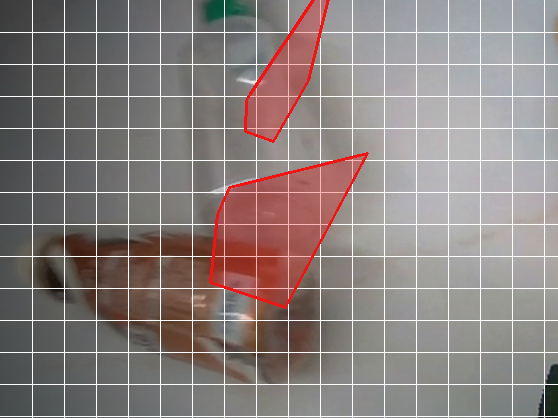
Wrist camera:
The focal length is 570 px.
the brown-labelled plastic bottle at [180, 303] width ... 53 mm
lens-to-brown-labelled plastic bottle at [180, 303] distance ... 234 mm
